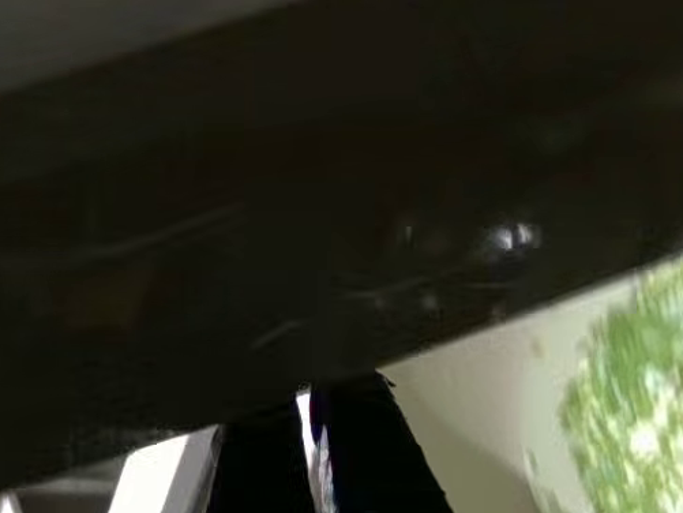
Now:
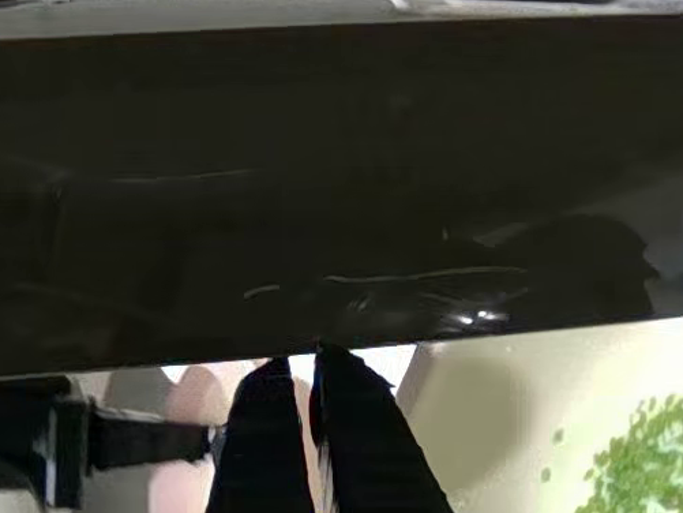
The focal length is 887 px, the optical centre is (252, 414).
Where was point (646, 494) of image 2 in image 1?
[644, 362]
